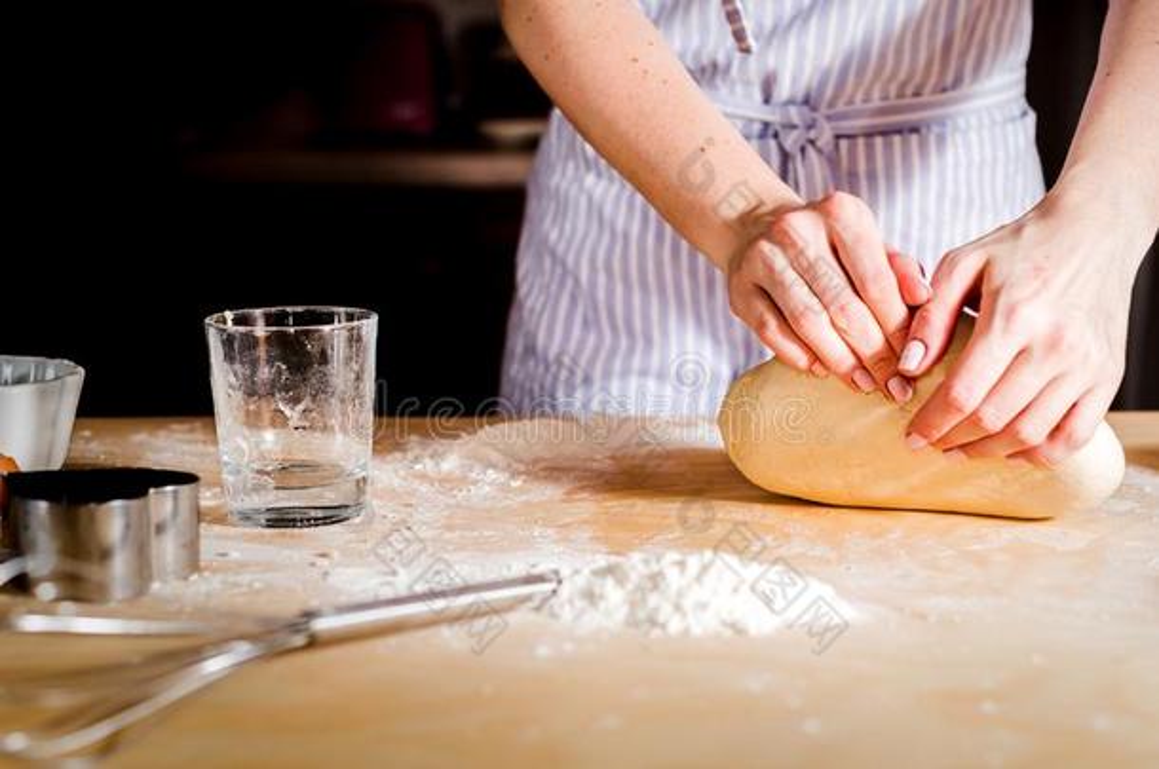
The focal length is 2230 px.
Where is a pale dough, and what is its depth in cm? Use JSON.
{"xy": [880, 460], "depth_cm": 119.3}
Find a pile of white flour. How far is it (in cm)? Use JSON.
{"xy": [665, 597], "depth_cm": 101.2}
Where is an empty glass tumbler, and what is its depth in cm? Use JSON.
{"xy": [293, 412], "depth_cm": 116.0}
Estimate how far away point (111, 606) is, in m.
1.033
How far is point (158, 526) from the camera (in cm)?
105.3
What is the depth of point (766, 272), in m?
1.194
